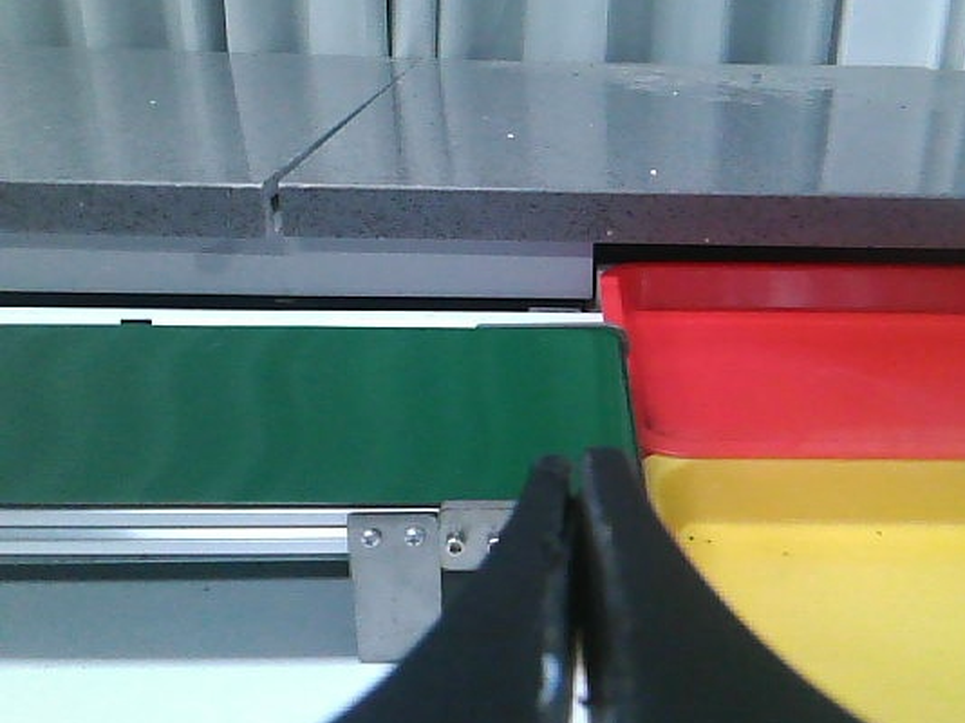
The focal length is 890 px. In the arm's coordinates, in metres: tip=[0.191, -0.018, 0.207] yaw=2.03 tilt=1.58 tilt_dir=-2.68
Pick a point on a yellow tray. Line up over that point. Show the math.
Yellow tray: pixel (949, 597)
Where the gripper would land: below the image
Offset right in the image ≈ 0.147 m
Offset up in the image ≈ 0.212 m
Image right, in the arm's axes = (cos(yaw), sin(yaw)) = (cos(2.03), sin(2.03)) = (-0.443, 0.896)
Image up, in the arm's axes = (-sin(yaw), cos(yaw)) = (-0.896, -0.443)
Move = offset right × image right + offset up × image up = 0.147 × (-0.443, 0.896) + 0.212 × (-0.896, -0.443) = (-0.255, 0.038) m
New position = tip + move = (0.191, -0.018) + (-0.255, 0.038) = (-0.064, 0.020) m
Length of the move = √((-0.255)² + 0.038²) = 0.258 m
Lined up before moving (within 0.02 m)? 0.258 ≥ 0.02, so no
